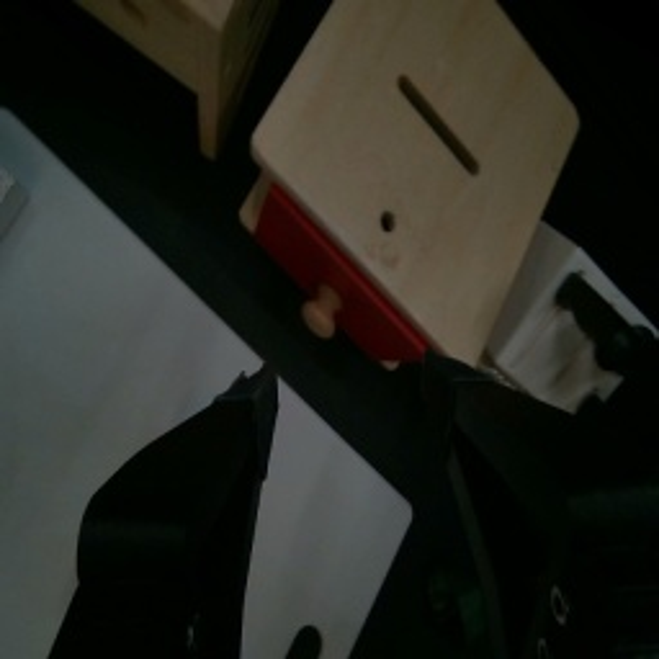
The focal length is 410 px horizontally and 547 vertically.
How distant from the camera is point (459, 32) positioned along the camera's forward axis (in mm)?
230

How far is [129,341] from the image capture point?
0.895 ft

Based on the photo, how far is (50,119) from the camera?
0.889 feet

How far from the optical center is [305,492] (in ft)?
0.990

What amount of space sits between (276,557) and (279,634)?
0.042 m

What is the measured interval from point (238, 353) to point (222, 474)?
8.26 inches

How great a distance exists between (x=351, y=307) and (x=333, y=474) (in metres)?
0.109

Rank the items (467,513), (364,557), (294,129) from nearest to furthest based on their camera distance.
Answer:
1. (467,513)
2. (294,129)
3. (364,557)

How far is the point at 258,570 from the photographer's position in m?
0.290

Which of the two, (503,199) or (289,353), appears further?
(289,353)

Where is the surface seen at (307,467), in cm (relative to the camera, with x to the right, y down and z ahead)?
(-1.8, 7.9, 30.3)

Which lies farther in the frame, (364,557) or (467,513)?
(364,557)

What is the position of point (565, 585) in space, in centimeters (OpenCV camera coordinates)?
(4.2, 3.5, 7.3)

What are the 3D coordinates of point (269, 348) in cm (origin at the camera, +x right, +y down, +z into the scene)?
(-4.7, 1.2, 30.2)

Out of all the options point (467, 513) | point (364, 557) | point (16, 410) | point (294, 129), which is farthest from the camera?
point (364, 557)

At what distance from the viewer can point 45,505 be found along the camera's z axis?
0.833 ft

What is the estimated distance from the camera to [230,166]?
30.3cm

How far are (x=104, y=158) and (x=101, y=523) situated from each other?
26.4 cm

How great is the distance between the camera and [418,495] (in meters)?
0.330

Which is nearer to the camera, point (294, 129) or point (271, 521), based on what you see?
point (294, 129)

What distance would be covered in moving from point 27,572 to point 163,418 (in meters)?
0.105

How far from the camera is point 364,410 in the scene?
0.322 metres

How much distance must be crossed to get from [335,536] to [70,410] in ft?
0.642
